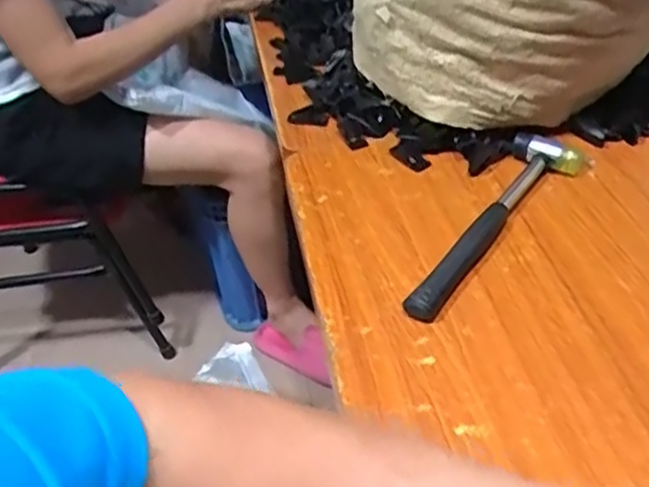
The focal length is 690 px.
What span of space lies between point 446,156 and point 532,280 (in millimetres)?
169

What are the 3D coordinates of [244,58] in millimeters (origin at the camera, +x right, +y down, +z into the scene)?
(-216, -498, 1844)

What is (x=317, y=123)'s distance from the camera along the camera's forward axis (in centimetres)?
70.4

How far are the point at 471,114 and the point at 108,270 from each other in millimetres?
754

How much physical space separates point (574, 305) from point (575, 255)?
0.164ft

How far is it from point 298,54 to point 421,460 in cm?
62.8

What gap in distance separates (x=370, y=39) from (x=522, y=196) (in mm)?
205

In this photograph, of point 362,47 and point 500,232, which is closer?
point 500,232

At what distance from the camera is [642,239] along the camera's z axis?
0.533 meters

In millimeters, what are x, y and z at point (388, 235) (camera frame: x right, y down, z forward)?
(52, -6, 559)

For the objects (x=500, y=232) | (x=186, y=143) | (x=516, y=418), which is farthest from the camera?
(x=186, y=143)

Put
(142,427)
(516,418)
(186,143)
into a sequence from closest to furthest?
(142,427), (516,418), (186,143)

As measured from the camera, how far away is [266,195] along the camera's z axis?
42.75 inches

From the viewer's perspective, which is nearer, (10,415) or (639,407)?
(10,415)

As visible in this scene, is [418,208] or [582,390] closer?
[582,390]

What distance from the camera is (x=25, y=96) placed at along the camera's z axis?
38.53 inches

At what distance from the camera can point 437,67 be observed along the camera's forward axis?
599 mm

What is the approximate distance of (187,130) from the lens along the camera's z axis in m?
1.011

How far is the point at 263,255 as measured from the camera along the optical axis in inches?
47.19

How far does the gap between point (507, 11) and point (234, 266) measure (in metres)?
0.779

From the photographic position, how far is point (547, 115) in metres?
0.626

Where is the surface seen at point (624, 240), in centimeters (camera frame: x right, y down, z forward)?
(23.3, -0.2, 53.3)

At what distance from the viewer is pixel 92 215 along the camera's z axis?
41.82 inches
